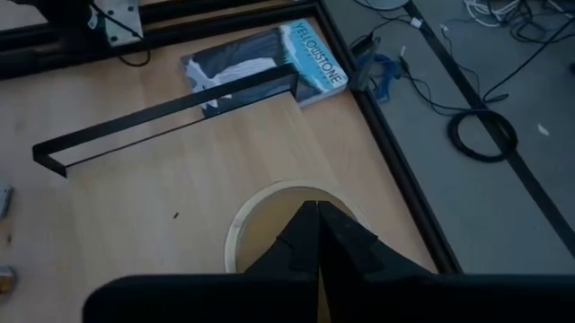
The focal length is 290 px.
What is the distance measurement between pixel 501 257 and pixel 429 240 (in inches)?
42.11

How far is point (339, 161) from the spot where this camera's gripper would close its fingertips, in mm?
304

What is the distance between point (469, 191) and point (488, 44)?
2.950ft

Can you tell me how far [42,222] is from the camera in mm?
353

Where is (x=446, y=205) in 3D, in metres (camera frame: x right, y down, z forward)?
(0.656, 0.180, 1.213)

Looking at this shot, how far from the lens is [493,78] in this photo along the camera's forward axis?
1491mm

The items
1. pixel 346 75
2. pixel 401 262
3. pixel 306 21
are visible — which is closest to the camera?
pixel 401 262

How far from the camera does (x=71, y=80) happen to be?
432mm

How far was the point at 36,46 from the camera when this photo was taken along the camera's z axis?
433 millimetres

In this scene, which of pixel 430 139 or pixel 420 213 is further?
pixel 430 139

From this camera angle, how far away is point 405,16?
1624mm

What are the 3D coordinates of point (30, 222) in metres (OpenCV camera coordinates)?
(-0.317, 0.075, 0.353)

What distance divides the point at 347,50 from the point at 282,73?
10.25 inches

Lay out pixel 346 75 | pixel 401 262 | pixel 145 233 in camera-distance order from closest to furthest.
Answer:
pixel 401 262, pixel 145 233, pixel 346 75

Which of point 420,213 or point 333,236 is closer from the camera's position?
point 333,236

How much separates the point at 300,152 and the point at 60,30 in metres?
0.398

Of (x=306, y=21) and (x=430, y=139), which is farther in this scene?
(x=430, y=139)

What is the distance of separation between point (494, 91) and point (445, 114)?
326 millimetres

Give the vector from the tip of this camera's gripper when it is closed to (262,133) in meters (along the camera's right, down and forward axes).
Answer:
(-0.034, -0.043, 0.145)

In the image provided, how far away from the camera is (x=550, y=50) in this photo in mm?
1591

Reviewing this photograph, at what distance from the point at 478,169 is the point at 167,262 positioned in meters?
1.420

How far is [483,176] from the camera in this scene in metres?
1.275

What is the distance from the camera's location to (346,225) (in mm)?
82

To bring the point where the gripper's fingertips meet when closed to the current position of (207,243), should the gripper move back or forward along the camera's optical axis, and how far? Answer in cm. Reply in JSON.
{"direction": "forward", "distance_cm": 10.7}

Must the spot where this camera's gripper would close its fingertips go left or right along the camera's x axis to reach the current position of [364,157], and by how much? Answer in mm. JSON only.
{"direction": "right", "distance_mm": 94}

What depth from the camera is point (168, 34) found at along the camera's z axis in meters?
0.453

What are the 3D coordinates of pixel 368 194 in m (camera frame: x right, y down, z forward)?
(0.105, 0.043, 0.391)
